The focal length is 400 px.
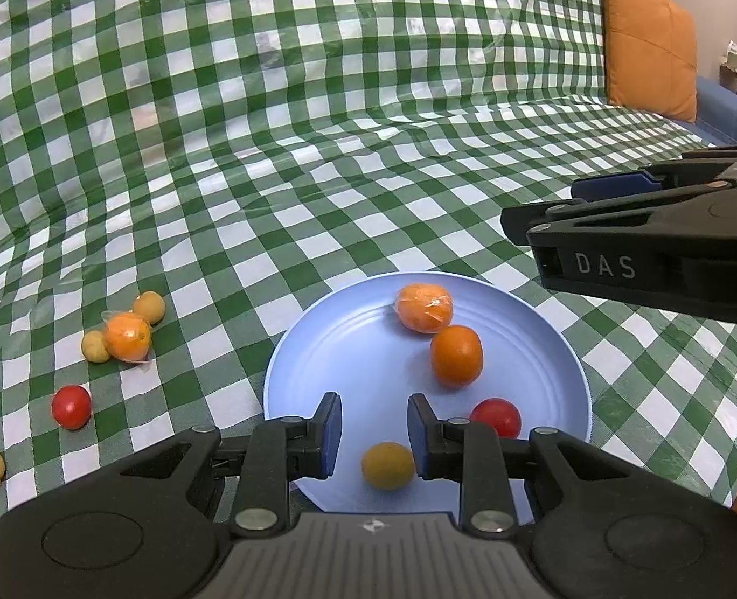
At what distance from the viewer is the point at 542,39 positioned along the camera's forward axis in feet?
2.145

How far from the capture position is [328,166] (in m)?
0.462

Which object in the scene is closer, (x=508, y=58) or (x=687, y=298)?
(x=687, y=298)

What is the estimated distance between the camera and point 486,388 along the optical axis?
0.253m

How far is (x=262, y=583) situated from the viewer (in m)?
0.045

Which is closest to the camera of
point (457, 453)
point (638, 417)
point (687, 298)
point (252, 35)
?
point (687, 298)

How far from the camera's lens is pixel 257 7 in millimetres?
424

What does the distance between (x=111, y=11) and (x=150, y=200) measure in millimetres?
265

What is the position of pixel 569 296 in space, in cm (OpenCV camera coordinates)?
(17.5, -0.3, 31.8)

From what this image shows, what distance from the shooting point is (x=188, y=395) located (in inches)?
9.98

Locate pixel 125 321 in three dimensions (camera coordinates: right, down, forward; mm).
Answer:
(-184, 16, 263)

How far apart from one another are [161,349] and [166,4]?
0.427 m

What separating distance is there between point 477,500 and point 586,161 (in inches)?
24.57

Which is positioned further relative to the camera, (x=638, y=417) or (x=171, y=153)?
(x=171, y=153)

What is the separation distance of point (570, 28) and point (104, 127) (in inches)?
37.27

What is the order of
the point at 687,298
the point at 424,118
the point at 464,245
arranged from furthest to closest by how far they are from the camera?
the point at 424,118, the point at 464,245, the point at 687,298

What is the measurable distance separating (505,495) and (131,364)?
0.293 meters

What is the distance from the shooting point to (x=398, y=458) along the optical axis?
0.198m

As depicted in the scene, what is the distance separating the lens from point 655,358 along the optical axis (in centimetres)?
26.5

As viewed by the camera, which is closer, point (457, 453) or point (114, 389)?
point (457, 453)

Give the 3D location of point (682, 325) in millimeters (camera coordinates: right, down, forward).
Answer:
(292, 22, 289)

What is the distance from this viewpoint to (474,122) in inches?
22.67

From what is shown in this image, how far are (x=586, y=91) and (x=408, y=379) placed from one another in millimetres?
923
